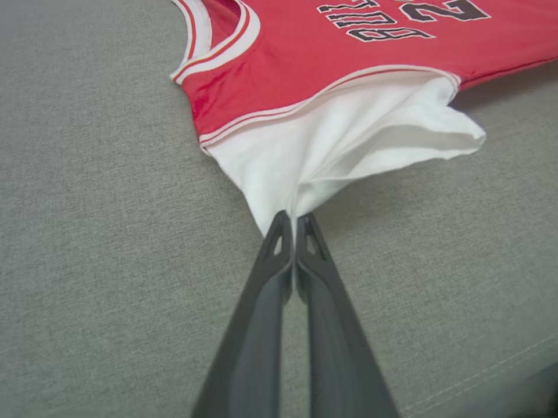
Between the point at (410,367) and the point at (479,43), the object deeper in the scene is the point at (479,43).
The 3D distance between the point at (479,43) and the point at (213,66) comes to nine inches.
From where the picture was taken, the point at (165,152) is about eight inches away.
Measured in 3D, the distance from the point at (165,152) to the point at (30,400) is six inches.
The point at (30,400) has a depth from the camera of six inches.
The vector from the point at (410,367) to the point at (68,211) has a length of nine inches.
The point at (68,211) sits seven inches from the camera.
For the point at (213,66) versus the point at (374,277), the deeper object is the point at (213,66).
